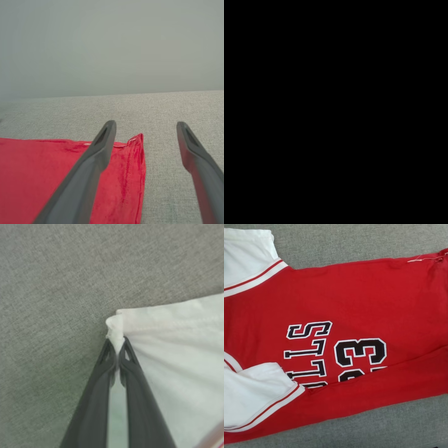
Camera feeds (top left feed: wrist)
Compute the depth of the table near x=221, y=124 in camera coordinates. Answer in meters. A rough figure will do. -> roughly 0.23 m
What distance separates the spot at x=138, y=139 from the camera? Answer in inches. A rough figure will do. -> roughly 9 in
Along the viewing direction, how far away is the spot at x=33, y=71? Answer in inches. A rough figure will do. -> roughly 26 in
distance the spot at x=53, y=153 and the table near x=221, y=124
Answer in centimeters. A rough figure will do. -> roughly 27 cm
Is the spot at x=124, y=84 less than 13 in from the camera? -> no
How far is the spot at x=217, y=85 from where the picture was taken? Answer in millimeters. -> roughly 480 mm
